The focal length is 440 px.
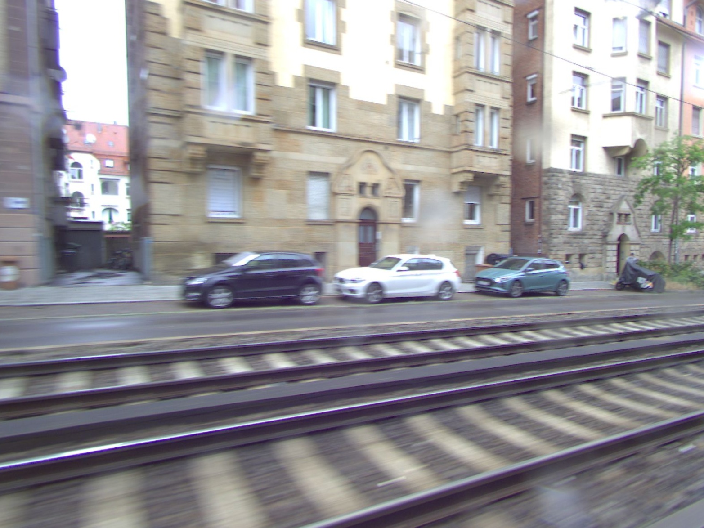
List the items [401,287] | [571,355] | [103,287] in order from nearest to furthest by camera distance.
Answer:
[571,355] → [103,287] → [401,287]

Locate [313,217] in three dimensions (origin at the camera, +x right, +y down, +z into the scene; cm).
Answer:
(-151, -173, 1729)

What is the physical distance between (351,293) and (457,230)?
9.12 m

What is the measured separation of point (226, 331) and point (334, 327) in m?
1.76

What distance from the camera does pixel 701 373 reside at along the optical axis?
20.0ft

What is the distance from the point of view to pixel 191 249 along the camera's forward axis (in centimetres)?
1504

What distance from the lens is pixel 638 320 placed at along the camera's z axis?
11.2m

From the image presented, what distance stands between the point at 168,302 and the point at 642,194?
29.7 meters

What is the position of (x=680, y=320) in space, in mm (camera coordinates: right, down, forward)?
(8790, 1454, 11945)

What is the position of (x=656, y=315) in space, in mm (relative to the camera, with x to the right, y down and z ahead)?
(8389, 1348, 12312)

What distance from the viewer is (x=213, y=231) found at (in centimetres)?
1541

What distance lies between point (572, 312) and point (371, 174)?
976 centimetres

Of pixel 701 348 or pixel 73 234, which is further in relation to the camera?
pixel 73 234

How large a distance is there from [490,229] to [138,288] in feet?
53.6

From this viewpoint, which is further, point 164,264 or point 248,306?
point 164,264

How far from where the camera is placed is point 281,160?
16.5 m

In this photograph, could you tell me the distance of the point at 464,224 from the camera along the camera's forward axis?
69.3 ft

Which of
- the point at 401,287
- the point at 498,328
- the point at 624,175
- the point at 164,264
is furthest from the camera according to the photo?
the point at 624,175

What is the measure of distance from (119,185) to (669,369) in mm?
61756

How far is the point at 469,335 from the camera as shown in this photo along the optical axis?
27.1ft

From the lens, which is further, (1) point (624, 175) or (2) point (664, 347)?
(1) point (624, 175)

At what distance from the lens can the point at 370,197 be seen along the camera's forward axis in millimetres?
18460

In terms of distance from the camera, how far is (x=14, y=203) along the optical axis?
41.5 ft
